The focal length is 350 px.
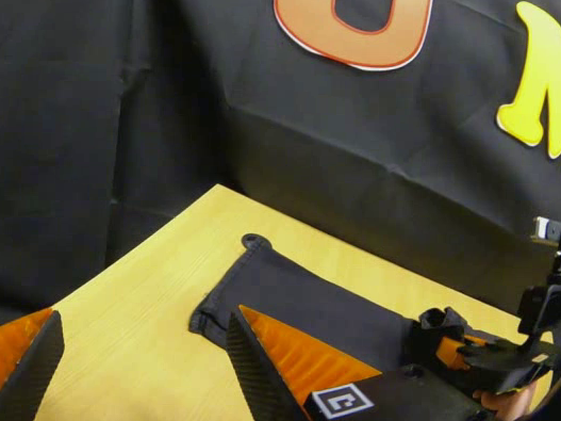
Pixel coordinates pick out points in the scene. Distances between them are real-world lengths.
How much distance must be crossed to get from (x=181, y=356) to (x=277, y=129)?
0.455 metres

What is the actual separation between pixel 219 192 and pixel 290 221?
0.501 feet

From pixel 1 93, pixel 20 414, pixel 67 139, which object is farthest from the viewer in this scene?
pixel 67 139

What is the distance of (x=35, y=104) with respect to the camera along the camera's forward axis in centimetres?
48.6

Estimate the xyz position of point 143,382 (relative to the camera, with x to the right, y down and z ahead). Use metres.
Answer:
(-0.114, 0.192, 0.272)

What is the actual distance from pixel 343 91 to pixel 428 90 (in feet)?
0.524

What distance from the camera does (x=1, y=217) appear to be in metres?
0.544

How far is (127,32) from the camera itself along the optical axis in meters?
0.549

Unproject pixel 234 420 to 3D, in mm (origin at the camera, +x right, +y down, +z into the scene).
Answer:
(-21, 233, 277)

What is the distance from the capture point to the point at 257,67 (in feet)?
1.857

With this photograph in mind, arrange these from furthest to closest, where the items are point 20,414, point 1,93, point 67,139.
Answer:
1. point 67,139
2. point 1,93
3. point 20,414

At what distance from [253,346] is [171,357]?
24.3 cm

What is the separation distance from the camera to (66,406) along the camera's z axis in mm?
210

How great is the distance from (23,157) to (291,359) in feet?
2.195

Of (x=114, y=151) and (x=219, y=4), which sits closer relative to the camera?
(x=219, y=4)

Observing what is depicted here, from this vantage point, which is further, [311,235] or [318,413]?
[311,235]

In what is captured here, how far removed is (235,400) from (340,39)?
1.980ft

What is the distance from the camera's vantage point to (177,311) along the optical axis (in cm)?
36.6

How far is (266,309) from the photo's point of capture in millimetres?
416

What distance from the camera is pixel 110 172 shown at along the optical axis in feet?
2.223

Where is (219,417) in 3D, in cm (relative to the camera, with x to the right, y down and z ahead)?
(-3.6, 22.7, 27.4)

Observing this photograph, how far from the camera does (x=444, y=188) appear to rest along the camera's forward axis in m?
0.586
